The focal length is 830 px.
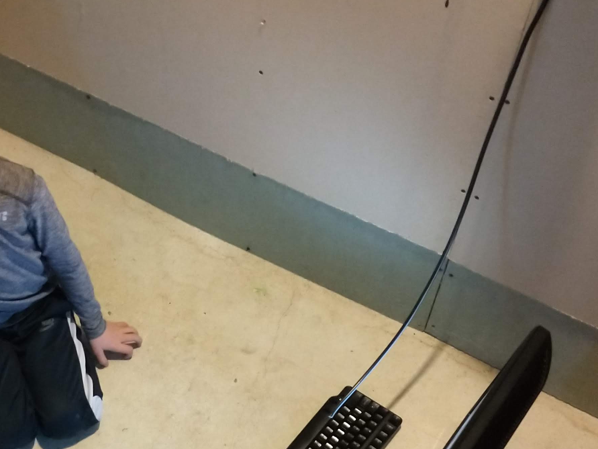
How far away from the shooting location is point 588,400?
1633 millimetres

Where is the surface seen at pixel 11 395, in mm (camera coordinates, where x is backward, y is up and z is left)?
(-1453, -313, 528)

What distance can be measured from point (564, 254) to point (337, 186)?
0.41 m

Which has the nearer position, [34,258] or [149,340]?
[34,258]

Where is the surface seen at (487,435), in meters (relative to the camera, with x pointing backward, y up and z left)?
(-1.00, -0.25, -0.22)

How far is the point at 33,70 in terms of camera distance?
1805mm

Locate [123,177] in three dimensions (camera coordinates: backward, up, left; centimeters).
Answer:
(-191, 11, 41)

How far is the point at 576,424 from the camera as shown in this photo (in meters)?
1.64

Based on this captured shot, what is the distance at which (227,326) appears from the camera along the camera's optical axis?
172 centimetres

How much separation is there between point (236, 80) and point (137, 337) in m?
0.54

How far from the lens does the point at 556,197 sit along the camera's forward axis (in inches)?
53.9

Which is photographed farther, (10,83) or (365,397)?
(10,83)

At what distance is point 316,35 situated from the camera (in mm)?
1386

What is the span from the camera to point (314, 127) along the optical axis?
151 centimetres

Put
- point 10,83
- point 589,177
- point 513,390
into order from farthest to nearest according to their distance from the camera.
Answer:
point 10,83, point 589,177, point 513,390

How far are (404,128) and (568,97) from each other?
27cm

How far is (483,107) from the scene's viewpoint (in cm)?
133

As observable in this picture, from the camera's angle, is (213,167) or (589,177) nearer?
(589,177)

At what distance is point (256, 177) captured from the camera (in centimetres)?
168

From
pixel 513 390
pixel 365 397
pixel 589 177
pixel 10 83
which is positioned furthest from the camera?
pixel 10 83

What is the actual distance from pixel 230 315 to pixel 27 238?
1.69 ft

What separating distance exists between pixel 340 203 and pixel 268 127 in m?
0.20

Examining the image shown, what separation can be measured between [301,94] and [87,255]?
0.64 m
